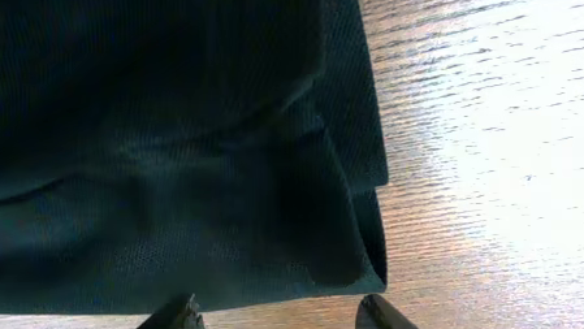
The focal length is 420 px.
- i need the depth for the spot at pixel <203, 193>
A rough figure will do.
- 5 inches
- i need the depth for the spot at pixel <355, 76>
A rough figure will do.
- 4 inches
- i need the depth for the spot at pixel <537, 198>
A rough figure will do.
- 5 inches
